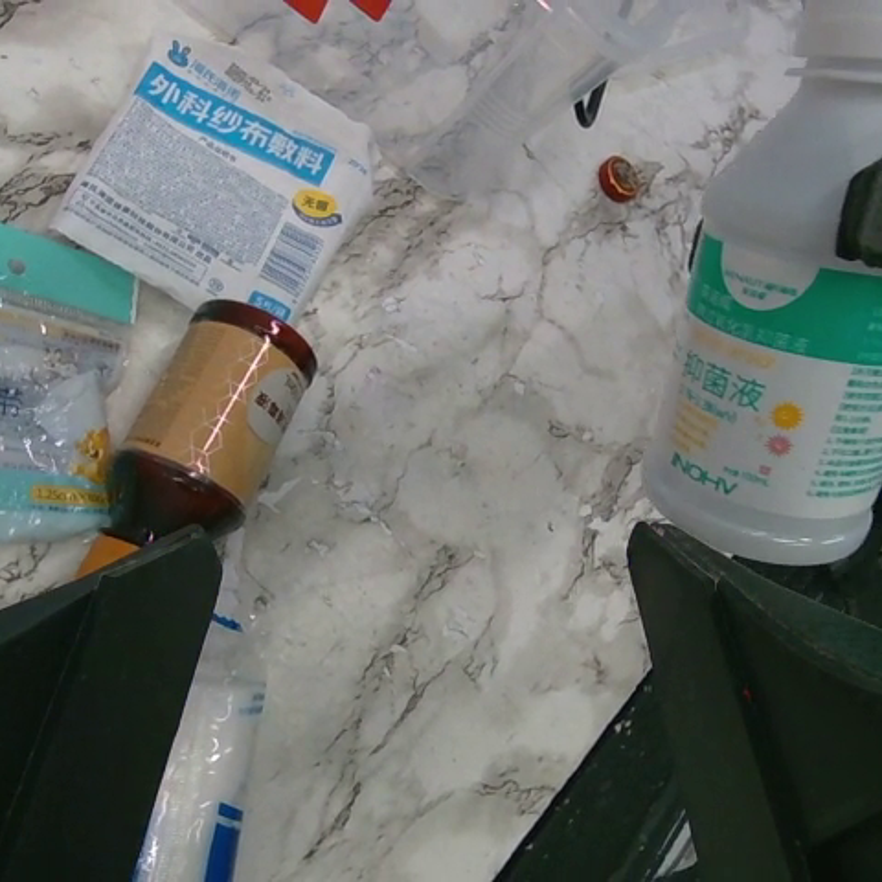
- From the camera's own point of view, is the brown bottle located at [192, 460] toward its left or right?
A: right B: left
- B
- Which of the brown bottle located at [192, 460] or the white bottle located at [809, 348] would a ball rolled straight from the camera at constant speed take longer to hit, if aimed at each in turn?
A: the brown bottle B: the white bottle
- A
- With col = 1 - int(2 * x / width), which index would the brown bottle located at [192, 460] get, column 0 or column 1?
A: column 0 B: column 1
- B
